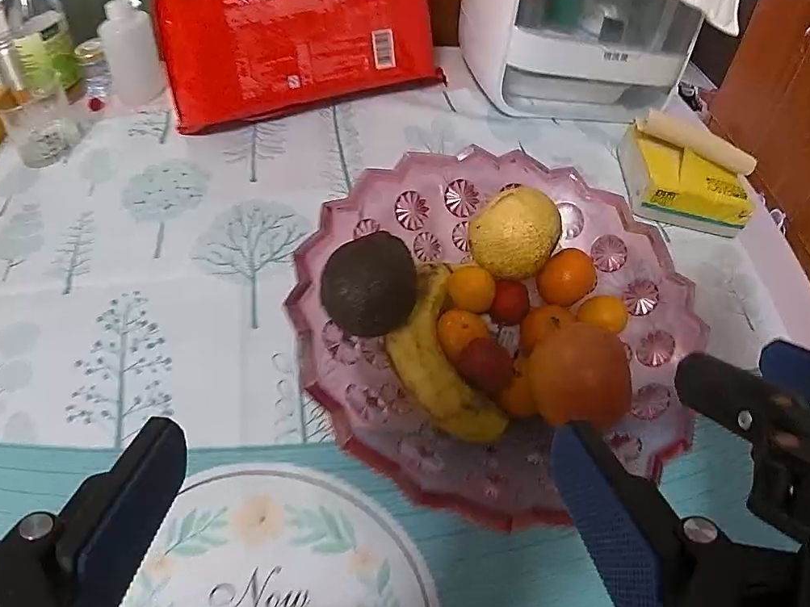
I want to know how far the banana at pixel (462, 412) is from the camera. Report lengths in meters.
Somewhere near 0.27 m.
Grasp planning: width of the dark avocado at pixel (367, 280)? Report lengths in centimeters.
6 cm or so.
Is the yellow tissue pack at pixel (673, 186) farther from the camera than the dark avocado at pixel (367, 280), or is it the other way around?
I'd go with the yellow tissue pack.
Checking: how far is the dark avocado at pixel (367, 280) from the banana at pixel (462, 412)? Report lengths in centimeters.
About 9 cm apart.
